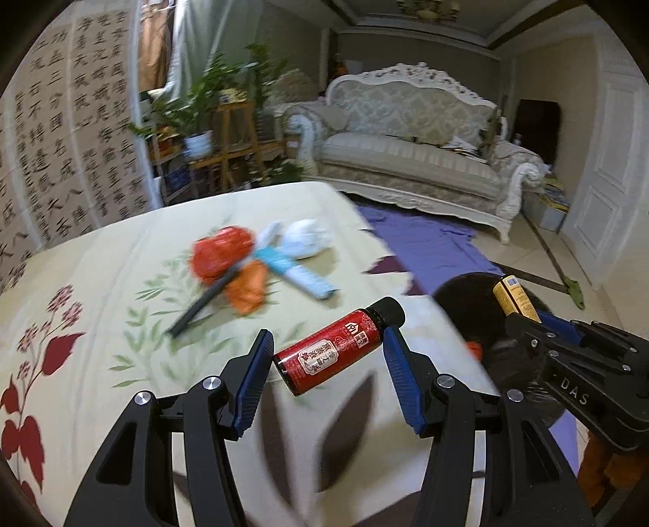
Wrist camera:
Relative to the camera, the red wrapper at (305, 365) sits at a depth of 10.4 centimetres.
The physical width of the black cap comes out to 1.9 centimetres.
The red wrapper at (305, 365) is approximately 2.2 centimetres in width.
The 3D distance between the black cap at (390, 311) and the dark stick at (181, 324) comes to 16.2 centimetres.
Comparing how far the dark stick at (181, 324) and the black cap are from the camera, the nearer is the black cap.
